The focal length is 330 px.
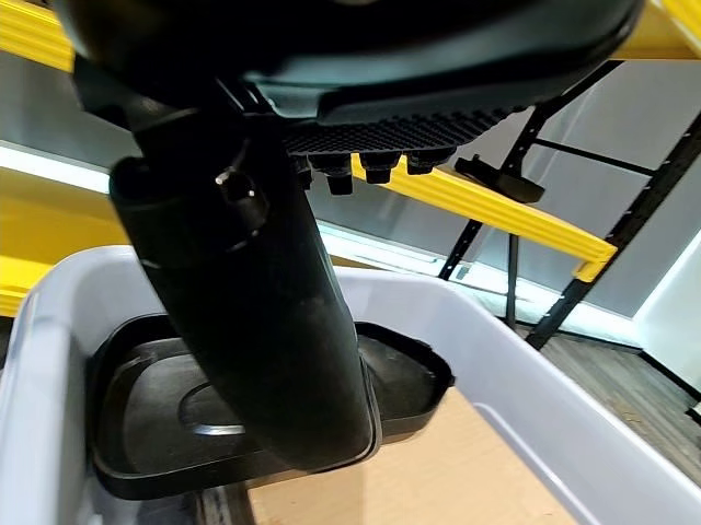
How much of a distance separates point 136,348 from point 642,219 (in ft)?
2.80

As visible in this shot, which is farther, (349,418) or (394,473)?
(394,473)

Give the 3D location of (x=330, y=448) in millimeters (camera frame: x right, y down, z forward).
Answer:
(-6, 55, 102)

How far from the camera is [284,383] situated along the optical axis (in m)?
0.08

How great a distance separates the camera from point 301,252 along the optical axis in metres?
0.07

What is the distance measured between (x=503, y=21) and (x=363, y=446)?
11.6cm

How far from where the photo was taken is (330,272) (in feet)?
0.27

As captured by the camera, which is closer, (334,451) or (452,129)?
(452,129)

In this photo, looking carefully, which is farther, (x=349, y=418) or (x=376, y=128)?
(x=349, y=418)

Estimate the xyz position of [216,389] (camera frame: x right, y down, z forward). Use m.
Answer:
(-0.034, 0.030, 0.084)

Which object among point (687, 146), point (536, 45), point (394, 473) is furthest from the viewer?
point (687, 146)

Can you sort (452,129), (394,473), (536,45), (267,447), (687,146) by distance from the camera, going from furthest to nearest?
(687,146) > (394,473) > (267,447) > (452,129) > (536,45)

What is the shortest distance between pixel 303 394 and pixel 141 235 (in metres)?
0.05

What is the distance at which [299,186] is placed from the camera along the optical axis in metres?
0.07

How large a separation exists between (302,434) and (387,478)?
0.642 feet

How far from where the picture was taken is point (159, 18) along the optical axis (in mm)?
45

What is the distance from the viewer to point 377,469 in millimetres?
253

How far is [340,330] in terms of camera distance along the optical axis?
8.5 centimetres

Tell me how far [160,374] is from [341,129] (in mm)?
274

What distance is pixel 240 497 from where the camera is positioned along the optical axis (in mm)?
211

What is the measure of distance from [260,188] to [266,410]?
57 mm

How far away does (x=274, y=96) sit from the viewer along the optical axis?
0.06 meters

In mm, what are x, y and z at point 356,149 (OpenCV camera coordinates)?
(2, -30, 81)
